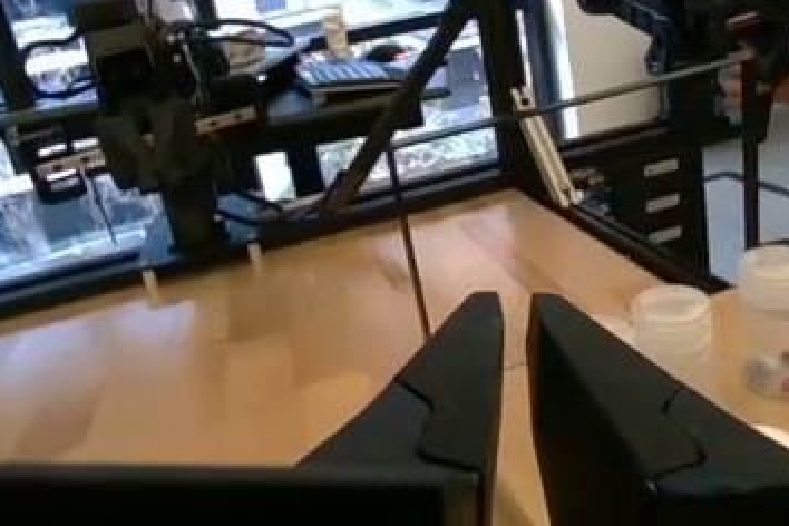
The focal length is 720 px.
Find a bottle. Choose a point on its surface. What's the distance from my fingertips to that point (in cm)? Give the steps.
Where the fingertips would meet: pixel (517, 329), depth ≈ 11.0 cm
Bottle: pixel (778, 266), depth ≈ 31.5 cm
Ahead = object depth - fingertip depth = 31.5 - 11.0 = 20.5 cm
Right of the fingertips ≈ 13.4 cm
Down from the fingertips ≈ 0.8 cm
Straight-line distance = √(ahead² + right² + down²) = √(20.5² + 13.4² + 0.8²) = 24.5 cm
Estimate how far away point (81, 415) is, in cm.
51.5
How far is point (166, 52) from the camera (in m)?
0.611
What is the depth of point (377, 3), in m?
3.070
